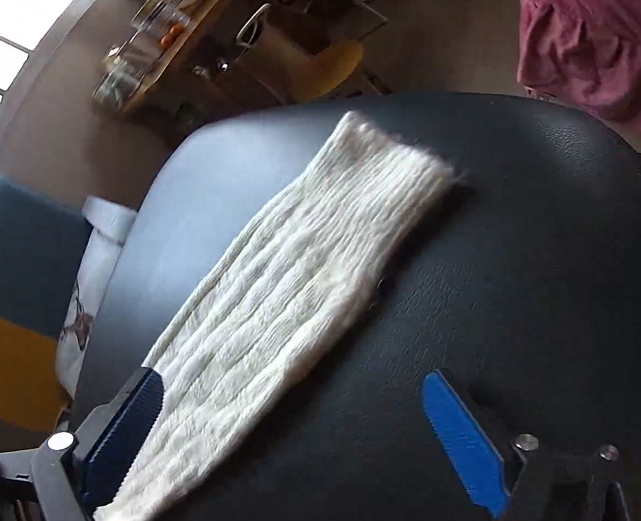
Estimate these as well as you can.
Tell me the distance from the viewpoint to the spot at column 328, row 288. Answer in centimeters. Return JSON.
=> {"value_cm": 16.6}
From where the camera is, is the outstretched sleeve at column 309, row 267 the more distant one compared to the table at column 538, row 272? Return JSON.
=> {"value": true}
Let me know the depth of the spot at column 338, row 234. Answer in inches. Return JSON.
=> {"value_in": 6.9}
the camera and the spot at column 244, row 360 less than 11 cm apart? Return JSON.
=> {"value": false}
